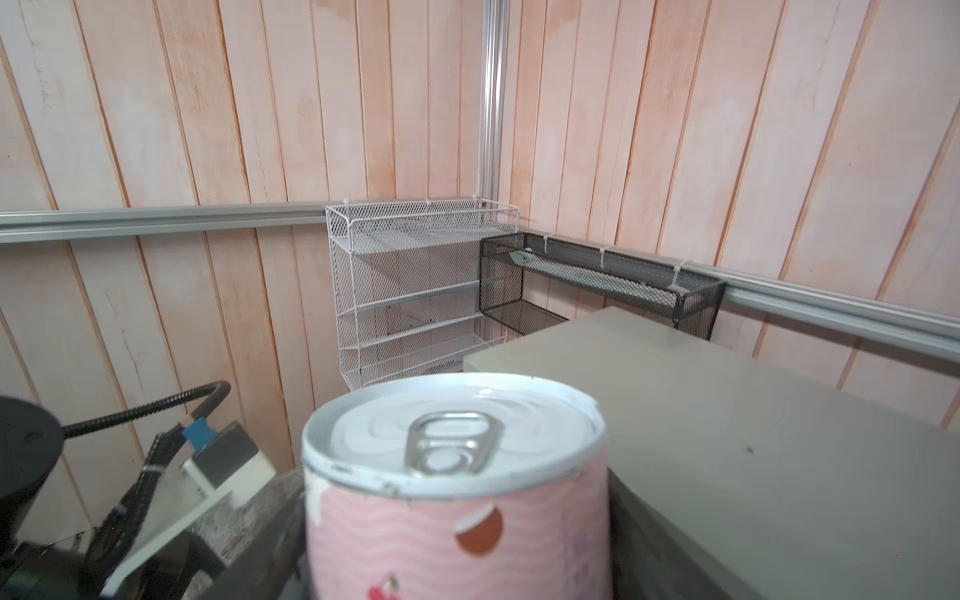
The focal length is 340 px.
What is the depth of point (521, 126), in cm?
65.6
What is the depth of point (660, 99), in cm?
46.2
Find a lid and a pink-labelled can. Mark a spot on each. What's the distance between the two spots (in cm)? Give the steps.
Lid: pixel (458, 434), depth ≈ 7.8 cm
Pink-labelled can: pixel (491, 478), depth ≈ 5.3 cm
Gap in the image plane ≈ 0.6 cm
Depth gap = 7.8 − 5.3 = 2.5 cm
Distance = √(gap in the image plane² + depth gap²) = √(0.6² + 2.5²) = 2.6 cm
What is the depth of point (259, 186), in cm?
51.5
